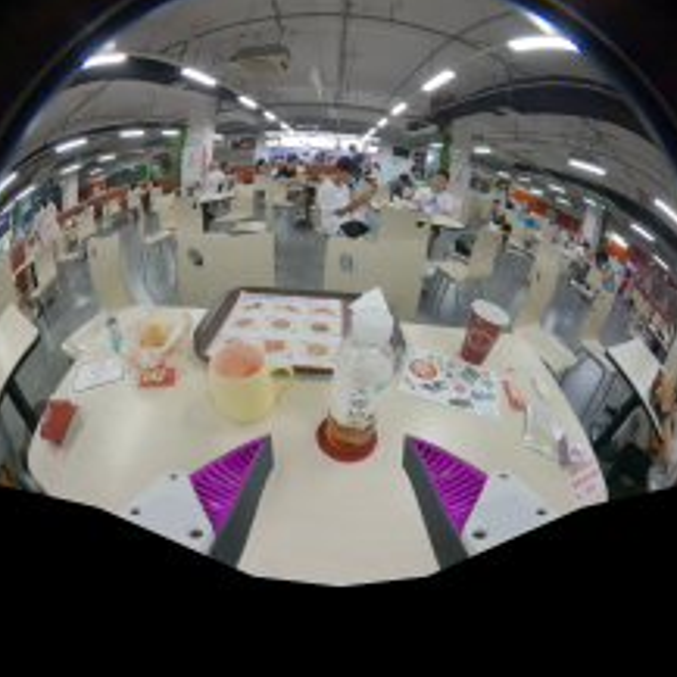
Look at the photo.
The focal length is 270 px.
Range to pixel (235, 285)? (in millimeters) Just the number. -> 849
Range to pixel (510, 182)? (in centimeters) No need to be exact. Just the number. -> 557
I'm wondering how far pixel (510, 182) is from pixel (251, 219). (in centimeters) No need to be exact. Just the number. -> 706
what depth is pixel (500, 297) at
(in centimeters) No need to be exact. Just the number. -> 305
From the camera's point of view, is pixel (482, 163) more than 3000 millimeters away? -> yes
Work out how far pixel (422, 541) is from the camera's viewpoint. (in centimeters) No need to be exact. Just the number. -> 26
